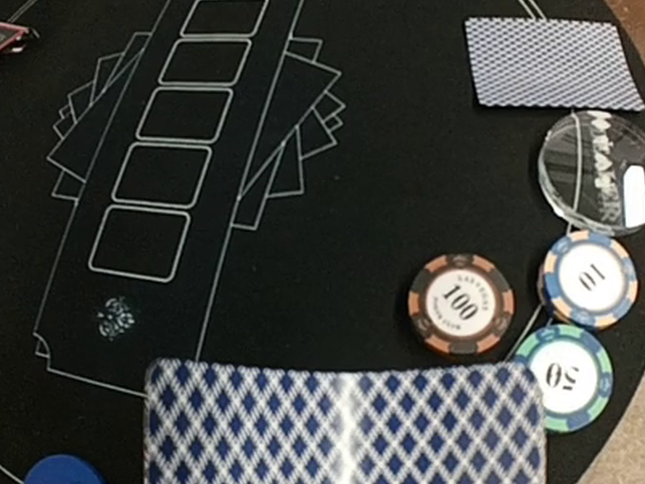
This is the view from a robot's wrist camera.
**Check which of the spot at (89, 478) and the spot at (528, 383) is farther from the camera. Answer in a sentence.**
The farther one is the spot at (89, 478).

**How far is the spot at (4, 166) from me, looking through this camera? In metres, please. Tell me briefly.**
Looks like 0.273 meters.

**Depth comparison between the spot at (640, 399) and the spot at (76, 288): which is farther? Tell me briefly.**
The spot at (76, 288).

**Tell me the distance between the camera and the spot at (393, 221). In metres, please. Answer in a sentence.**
Its depth is about 0.224 meters.

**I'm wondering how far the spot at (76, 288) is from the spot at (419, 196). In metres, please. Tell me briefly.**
Estimated: 0.160 meters.

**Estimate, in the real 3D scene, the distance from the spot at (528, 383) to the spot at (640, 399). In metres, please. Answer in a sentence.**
The distance is about 0.153 meters.

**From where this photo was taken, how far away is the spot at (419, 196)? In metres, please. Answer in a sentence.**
I'd say 0.227 meters.

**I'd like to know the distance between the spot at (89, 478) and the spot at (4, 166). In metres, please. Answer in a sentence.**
It's about 0.182 meters.

